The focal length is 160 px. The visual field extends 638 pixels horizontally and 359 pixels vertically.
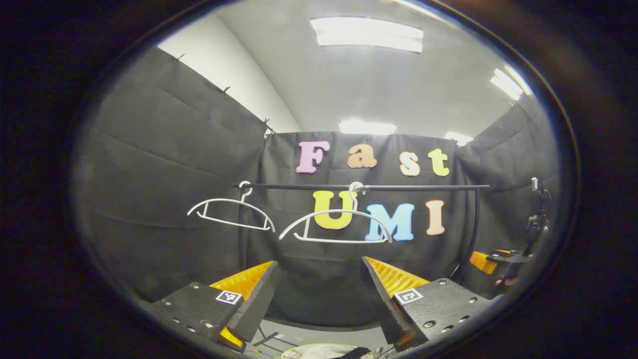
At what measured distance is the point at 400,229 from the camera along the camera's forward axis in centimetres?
97.4

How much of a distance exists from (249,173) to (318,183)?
631 mm

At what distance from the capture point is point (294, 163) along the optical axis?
57.22 inches

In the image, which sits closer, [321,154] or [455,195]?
[455,195]

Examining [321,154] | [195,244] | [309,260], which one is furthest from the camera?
[321,154]

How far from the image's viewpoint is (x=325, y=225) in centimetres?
110.1

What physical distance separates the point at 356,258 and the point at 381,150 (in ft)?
3.209

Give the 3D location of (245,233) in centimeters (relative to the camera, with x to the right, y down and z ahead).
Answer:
(-60.5, 47.5, 115.3)

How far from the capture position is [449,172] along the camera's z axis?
947mm

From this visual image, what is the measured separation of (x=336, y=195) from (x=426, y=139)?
96.3cm

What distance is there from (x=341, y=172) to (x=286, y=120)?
5.250 feet

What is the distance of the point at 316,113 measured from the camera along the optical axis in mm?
2513

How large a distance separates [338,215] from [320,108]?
208.7 centimetres

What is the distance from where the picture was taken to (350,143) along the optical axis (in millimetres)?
1341

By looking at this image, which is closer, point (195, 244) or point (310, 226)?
point (195, 244)

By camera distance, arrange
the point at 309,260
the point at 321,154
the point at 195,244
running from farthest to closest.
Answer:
the point at 321,154
the point at 309,260
the point at 195,244

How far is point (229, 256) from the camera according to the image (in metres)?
0.961

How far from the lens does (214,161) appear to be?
0.976 meters

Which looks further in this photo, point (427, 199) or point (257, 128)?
point (257, 128)

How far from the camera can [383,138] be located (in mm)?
1268

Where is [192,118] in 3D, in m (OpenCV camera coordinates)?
(-0.878, -0.502, 0.754)

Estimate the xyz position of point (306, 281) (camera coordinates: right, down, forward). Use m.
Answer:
(-0.097, 0.829, 0.962)

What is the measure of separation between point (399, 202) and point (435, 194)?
299 millimetres
